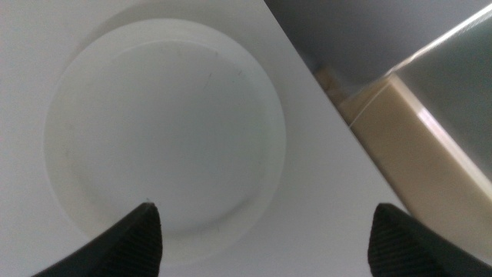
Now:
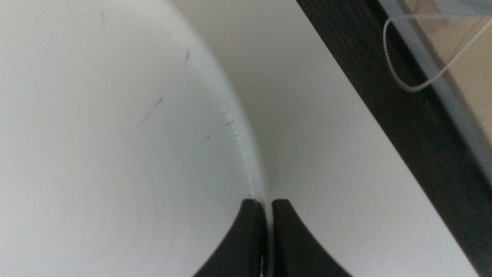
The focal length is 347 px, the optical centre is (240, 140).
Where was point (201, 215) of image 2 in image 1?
[204, 111]
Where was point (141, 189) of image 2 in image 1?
[174, 100]
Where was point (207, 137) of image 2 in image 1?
[211, 73]
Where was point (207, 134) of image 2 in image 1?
[211, 72]
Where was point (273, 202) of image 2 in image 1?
on the gripper
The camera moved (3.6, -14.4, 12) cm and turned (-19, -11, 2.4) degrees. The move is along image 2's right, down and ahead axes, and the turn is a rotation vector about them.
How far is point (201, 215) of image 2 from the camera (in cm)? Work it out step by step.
In image 1: (204, 111)
Lens distortion: small
With the camera's turn undone = (204, 111) rotated by (19, 11, -2.4) degrees = (267, -13)
Parallax in y = -13 - 215 = -228 px
Pixels from centre = -13 - 140 = -153 px
Depth = (focal length * move down - pixels from centre * move ahead) / parallax = (347 * (-14.4) - (-153) * 12) / (-228) = (-4996.8 - (-1836)) / (-228) = -3160.8 / (-228) = 13.9 cm
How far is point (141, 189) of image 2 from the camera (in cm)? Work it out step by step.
In image 1: (174, 100)
Lens distortion: small
With the camera's turn undone = (174, 100) rotated by (19, 11, -2.4) degrees = (235, -23)
Parallax in y = -23 - 189 = -212 px
Pixels from centre = -23 - 140 = -163 px
Depth = (focal length * move down - pixels from centre * move ahead) / parallax = (347 * (-14.4) - (-163) * 12) / (-212) = (-4996.8 - (-1956)) / (-212) = -3040.8 / (-212) = 14.3 cm
